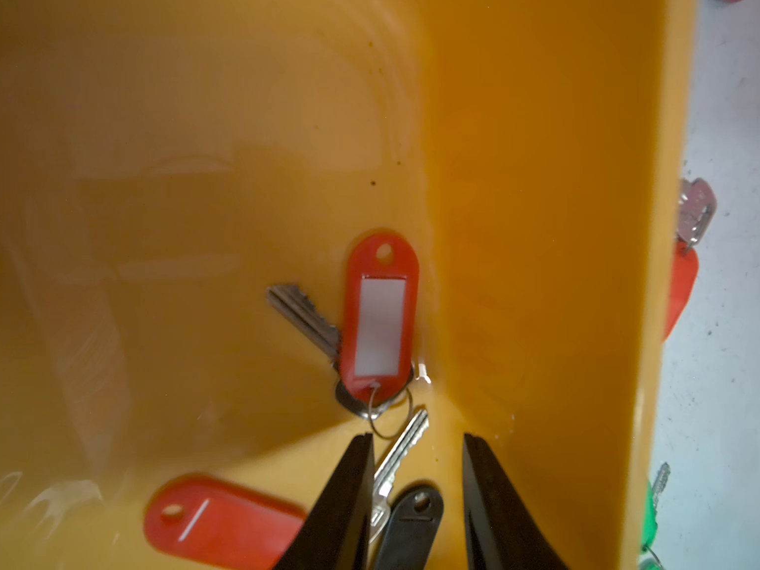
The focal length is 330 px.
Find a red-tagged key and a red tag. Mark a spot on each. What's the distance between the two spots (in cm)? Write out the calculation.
Red-tagged key: at (382, 261), depth ≈ 10.1 cm
Red tag: at (214, 523), depth ≈ 10.0 cm
Offset in the image plane ≈ 9.0 cm
Depth offset = 10.1 - 10.0 = 0.1 cm
Distance = √(offset in the image plane² + depth offset²) = √(9.0² + 0.1²) = 9.0 cm
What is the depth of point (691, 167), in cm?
14.5
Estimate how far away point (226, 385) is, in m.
0.094
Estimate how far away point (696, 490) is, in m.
0.203
